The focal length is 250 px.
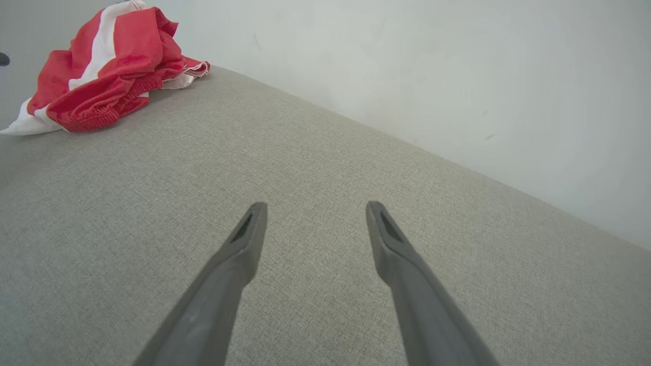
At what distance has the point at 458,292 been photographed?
7.75 inches

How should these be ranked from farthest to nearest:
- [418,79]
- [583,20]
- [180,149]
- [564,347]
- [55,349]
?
1. [418,79]
2. [583,20]
3. [180,149]
4. [564,347]
5. [55,349]

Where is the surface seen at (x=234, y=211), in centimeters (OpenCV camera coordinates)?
(-8.0, 2.8, 22.4)

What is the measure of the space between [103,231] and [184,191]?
0.226ft

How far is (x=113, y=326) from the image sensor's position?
0.523 feet

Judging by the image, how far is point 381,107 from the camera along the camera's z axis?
0.527m

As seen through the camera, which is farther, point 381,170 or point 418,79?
point 418,79

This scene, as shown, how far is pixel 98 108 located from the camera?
10.90 inches

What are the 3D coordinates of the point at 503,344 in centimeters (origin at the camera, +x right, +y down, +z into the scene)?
(13.1, 11.9, 17.4)

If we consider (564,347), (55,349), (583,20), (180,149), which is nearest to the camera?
(55,349)

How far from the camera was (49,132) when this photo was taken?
0.283 meters

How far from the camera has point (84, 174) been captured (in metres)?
0.240

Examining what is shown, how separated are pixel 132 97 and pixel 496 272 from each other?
45.1 centimetres

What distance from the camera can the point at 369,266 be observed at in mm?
203

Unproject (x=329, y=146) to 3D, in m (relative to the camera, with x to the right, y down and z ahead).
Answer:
(0.007, -0.044, 0.318)

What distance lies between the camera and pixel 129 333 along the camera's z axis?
157mm

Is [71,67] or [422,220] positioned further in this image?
[71,67]

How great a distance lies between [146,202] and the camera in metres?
0.222

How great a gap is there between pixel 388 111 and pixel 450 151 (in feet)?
0.493

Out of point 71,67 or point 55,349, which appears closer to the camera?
point 55,349

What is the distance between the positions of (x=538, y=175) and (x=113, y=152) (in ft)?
2.086

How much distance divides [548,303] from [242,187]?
29.0 centimetres

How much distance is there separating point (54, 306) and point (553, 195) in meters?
0.670
